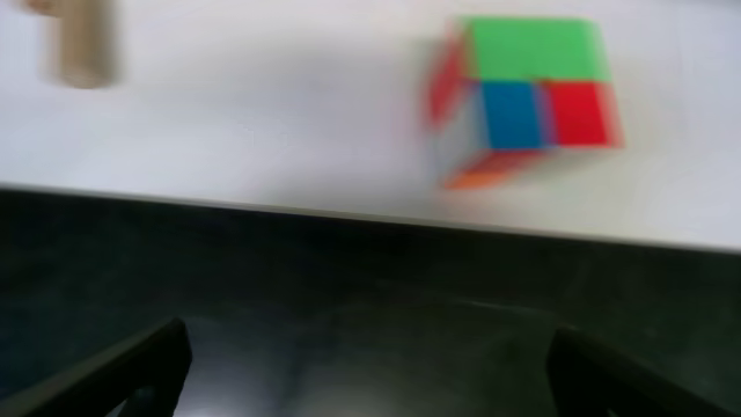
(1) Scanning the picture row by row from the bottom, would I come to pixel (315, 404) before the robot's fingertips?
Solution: Yes.
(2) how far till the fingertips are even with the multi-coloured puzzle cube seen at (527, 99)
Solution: Around 2.5 inches forward.
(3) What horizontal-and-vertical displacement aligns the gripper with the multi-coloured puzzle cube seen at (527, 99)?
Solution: 2.1 inches right and 1.8 inches up, roughly.
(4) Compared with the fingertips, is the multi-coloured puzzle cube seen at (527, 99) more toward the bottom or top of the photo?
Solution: The multi-coloured puzzle cube seen at (527, 99) is closer to the top edge than the fingertips.
